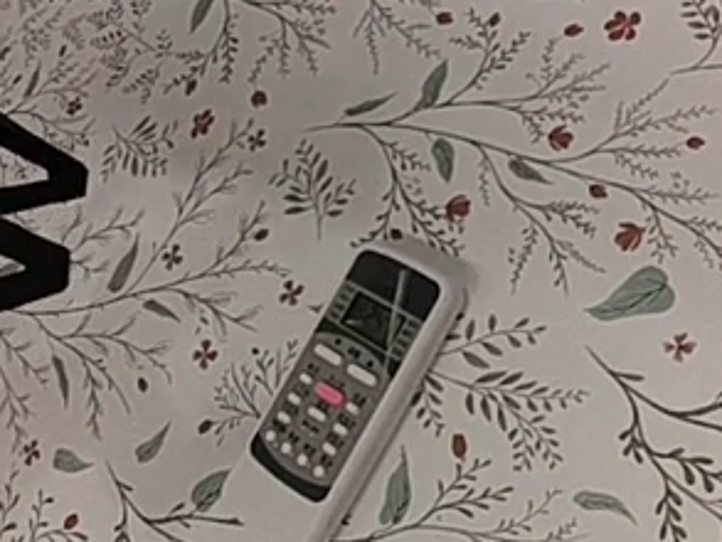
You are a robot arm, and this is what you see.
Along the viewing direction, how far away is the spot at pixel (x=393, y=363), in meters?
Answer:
0.332 m
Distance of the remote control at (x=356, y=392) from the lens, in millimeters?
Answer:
337 mm
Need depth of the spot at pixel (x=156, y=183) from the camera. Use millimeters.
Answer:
464 mm
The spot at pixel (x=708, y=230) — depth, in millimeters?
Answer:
302 mm
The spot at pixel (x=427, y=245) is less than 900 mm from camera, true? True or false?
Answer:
true
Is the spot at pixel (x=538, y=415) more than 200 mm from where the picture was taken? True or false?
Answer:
true
